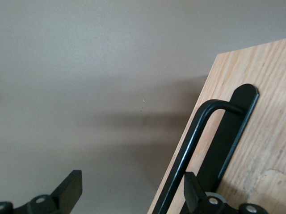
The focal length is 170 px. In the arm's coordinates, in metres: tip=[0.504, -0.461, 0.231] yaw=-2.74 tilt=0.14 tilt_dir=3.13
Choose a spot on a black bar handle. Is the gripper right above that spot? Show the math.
Black bar handle: at (187, 153)
Where the gripper would land: (124, 110)
Error right in the picture ≈ 0.044 m
Error up in the picture ≈ 0.020 m (as if seen from straight overhead; perspective puts the point's pixel below the landing spot)
Picture right, in the arm's axes = (cos(yaw), sin(yaw)) = (cos(-2.74), sin(-2.74)) = (-0.920, -0.391)
Picture up, in the arm's axes = (-sin(yaw), cos(yaw)) = (0.391, -0.920)
Move = error right × picture right + error up × picture up = 0.044 × (-0.920, -0.391) + 0.020 × (0.391, -0.920) = (-0.033, -0.036) m
New position = tip + move = (0.504, -0.461) + (-0.033, -0.036) = (0.471, -0.497) m
Distance to move = √((-0.033)² + (-0.036)²) = 0.049 m
Lined up (within 0.02 m)? 0.049 ≥ 0.02, so no
